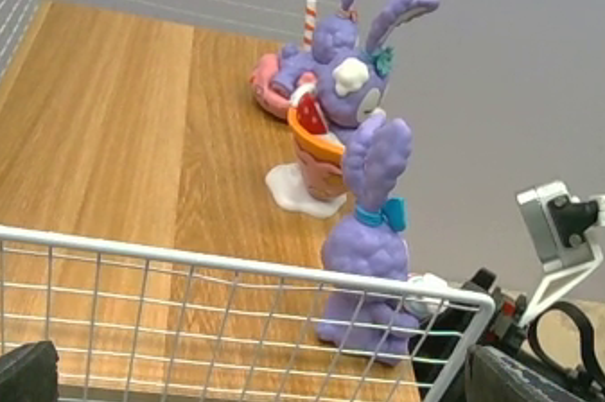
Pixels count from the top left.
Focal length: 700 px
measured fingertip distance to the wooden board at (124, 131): 23 centimeters
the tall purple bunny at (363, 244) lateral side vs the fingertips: Right
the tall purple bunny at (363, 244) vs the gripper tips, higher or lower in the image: Higher
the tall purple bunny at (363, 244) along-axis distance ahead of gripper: 8 centimeters
